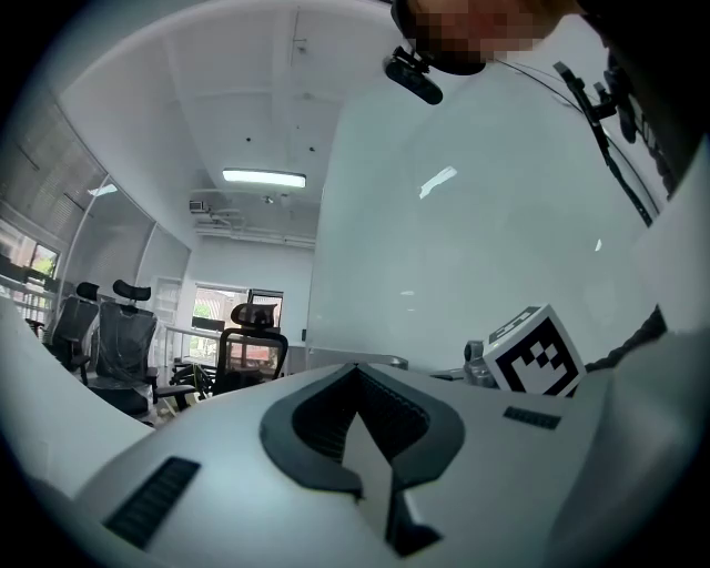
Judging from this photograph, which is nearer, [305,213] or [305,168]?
[305,168]

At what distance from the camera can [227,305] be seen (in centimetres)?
323.6

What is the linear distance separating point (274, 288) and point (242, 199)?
2185mm

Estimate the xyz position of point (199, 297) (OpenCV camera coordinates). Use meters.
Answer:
(-3.593, 0.346, 3.044)

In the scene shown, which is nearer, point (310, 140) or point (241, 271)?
point (310, 140)

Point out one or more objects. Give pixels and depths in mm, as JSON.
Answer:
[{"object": "ceiling light strip", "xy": [263, 179], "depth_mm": 1905}]

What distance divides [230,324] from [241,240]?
1.95 metres

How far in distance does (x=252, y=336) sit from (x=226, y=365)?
257mm

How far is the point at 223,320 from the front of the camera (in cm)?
311.2

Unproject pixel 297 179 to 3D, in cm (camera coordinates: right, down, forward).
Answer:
(-75.6, -138.5, 196.0)

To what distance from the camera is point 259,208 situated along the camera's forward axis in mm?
3421

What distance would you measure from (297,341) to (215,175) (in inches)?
151.01

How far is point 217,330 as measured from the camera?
283.3 centimetres

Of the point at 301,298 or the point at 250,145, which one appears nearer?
the point at 250,145

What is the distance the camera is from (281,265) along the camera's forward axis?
141.18 inches

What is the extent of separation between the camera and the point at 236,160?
224.8 cm

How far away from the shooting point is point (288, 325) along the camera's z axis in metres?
3.33

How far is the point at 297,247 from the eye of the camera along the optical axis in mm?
3732
